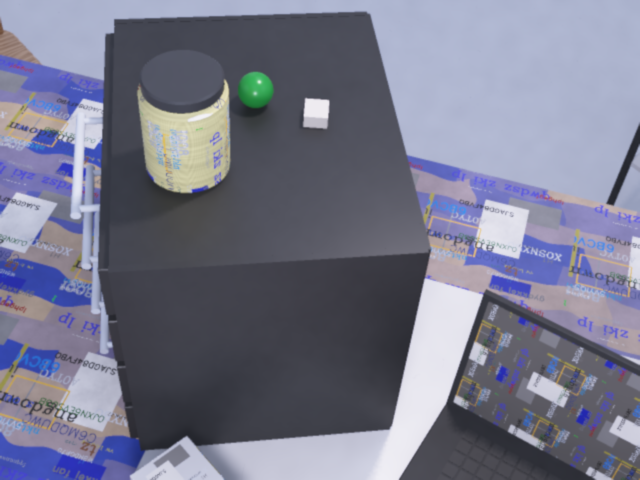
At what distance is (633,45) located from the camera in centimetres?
307.6

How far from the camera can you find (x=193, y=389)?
1.094 metres

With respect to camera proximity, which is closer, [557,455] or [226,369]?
[226,369]

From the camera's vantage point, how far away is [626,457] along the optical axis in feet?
3.688

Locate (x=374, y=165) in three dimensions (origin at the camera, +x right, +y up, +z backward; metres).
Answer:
(0.059, 0.080, -1.032)

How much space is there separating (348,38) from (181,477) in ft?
1.833

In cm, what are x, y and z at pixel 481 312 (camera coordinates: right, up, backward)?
(18.9, -8.5, -111.9)

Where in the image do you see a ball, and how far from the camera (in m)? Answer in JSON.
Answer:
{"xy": [255, 90], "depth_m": 1.052}

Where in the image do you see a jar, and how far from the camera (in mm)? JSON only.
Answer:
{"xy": [185, 120], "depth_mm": 909}

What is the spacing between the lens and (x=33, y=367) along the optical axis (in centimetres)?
125.8

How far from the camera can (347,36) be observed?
117.6 centimetres

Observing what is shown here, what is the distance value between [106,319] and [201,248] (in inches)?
14.12

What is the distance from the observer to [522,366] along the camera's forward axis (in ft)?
3.712

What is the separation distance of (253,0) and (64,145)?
172.5 cm

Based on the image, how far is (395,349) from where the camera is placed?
1.083m

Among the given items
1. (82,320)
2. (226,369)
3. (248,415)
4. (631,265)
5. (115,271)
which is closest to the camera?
(115,271)

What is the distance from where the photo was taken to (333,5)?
312.9 centimetres

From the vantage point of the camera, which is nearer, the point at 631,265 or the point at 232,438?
the point at 232,438

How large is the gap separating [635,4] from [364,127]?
97.34 inches
